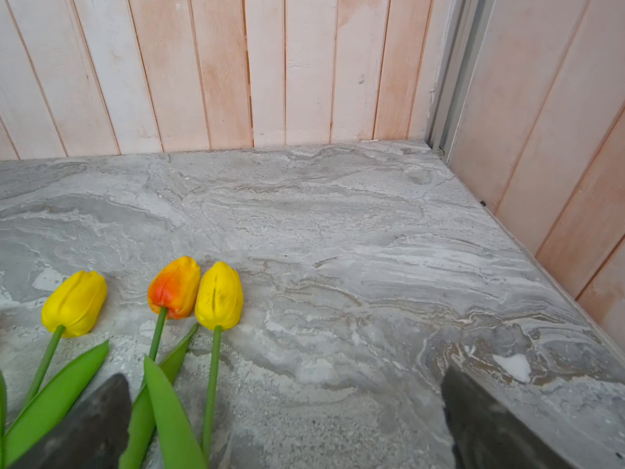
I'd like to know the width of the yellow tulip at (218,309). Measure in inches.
I'd estimate 1.3 in.
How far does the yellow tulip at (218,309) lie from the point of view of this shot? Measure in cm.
The camera is 22.1 cm from the yellow tulip at (218,309).
